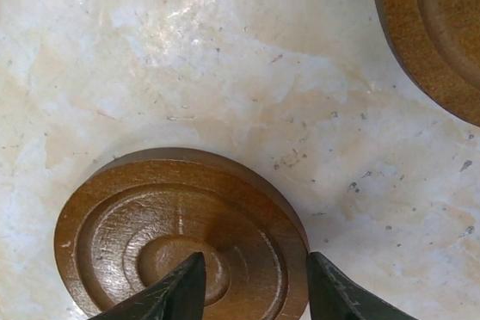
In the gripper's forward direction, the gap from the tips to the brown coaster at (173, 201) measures 1.4 cm.
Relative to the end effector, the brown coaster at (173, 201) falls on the left.
